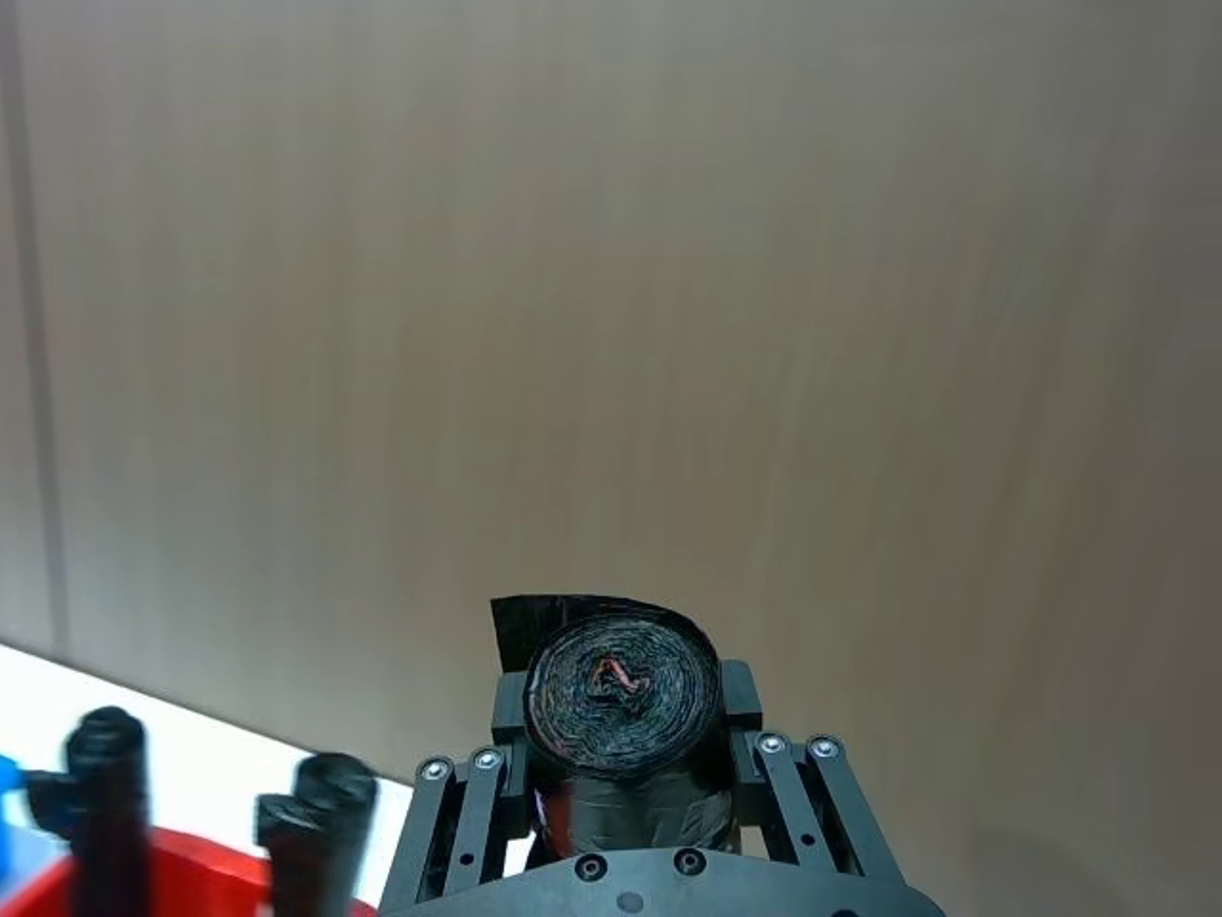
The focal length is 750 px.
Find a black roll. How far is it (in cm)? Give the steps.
Location: (625, 734)
Endpoints: (527, 731), (719, 714)
Size in pixels = √((719 - 527)² + (731 - 714)²) = 193 px
Real size ≈ 3.6 cm
Depth = focal length · real size / size in pixels = 750 · 3.6 / 193 = 14.0 cm
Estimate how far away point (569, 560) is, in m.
0.491
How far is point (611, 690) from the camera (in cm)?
14.4
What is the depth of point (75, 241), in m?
0.540
